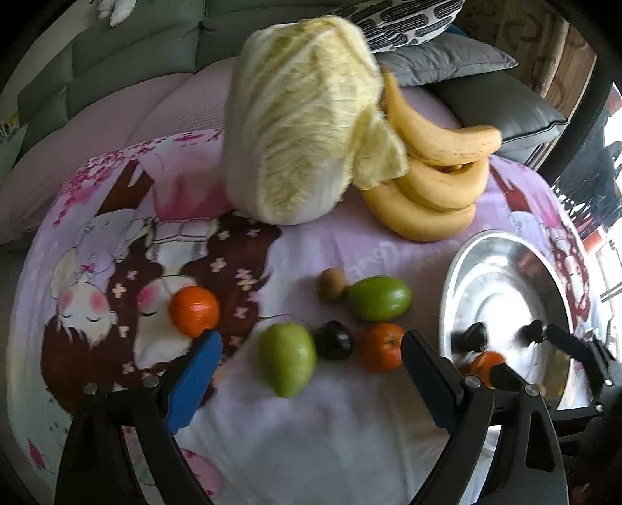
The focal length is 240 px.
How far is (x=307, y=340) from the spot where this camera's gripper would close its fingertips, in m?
0.03

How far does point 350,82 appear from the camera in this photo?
0.342 feet

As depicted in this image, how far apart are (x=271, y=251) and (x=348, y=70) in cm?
15.9

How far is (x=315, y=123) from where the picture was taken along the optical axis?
0.12 m

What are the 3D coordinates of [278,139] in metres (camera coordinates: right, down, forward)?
(-0.019, -0.076, 0.127)

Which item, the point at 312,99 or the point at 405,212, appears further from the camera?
the point at 405,212

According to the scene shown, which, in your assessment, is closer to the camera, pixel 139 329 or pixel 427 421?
pixel 427 421

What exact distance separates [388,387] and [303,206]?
0.16m

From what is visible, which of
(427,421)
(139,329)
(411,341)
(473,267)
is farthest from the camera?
(473,267)

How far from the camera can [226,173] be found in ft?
0.54

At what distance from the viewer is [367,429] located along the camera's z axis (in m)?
0.15

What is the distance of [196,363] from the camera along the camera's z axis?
84 mm

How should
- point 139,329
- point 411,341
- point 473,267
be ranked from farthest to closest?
point 473,267 > point 139,329 > point 411,341

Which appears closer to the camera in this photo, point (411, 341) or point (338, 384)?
point (411, 341)

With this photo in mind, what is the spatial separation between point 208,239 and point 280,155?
0.12 m

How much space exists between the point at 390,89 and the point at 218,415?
0.941ft

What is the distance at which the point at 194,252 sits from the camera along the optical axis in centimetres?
20.7

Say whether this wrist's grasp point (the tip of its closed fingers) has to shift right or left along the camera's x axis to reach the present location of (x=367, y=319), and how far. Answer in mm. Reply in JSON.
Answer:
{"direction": "right", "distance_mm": 43}

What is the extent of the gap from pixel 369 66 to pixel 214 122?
333mm

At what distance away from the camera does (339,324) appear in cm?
17.1

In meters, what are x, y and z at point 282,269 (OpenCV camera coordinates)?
(-0.023, 0.002, 0.205)

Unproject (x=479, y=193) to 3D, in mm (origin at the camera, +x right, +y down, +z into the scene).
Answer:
(183, -80, 202)

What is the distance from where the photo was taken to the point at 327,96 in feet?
0.35

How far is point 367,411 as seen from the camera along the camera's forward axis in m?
0.15

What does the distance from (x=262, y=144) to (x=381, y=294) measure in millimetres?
133

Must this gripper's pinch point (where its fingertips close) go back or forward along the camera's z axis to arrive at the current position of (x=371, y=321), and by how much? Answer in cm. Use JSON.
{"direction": "forward", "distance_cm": 4.3}

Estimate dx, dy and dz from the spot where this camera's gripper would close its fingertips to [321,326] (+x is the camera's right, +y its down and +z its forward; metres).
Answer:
(0.009, 0.013, 0.054)
